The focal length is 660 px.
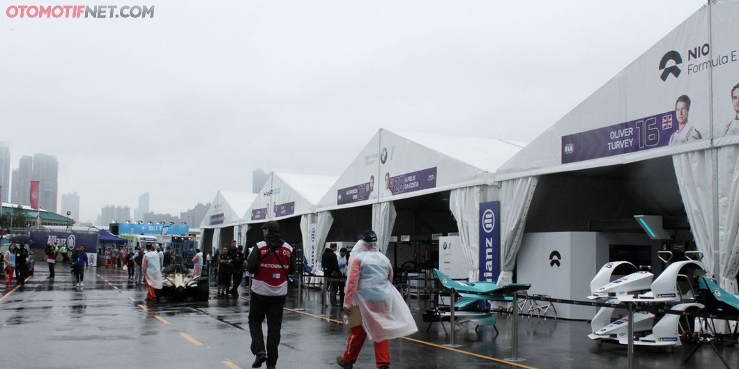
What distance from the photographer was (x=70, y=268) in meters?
43.4

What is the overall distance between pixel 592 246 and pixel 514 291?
3.86 metres

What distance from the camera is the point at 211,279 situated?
106 feet

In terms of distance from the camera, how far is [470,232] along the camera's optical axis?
16.8 metres

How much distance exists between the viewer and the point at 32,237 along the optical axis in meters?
51.2

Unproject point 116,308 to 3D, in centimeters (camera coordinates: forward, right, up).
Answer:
(1600, -610, -301)

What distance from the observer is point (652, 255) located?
51.5ft

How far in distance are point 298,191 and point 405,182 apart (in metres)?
10.1

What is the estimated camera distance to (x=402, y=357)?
912 cm

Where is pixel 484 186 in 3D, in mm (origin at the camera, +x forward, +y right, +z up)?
(16531, 2862, -61)

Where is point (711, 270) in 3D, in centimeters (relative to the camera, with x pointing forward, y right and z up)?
(1070, 552, -139)

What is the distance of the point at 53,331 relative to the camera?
11.2m

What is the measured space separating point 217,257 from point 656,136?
21.1 meters

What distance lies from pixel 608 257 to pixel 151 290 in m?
12.3

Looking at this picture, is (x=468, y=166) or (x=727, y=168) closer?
(x=727, y=168)

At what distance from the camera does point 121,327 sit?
39.5ft

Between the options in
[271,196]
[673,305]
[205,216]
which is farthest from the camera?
[205,216]

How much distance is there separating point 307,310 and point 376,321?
945 centimetres

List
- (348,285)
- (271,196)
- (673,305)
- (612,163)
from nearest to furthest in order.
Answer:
(348,285) → (673,305) → (612,163) → (271,196)

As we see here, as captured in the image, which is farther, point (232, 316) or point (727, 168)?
point (232, 316)

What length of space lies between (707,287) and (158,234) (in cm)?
4975

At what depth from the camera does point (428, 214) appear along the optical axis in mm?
27922

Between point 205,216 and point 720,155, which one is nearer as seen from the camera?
point 720,155
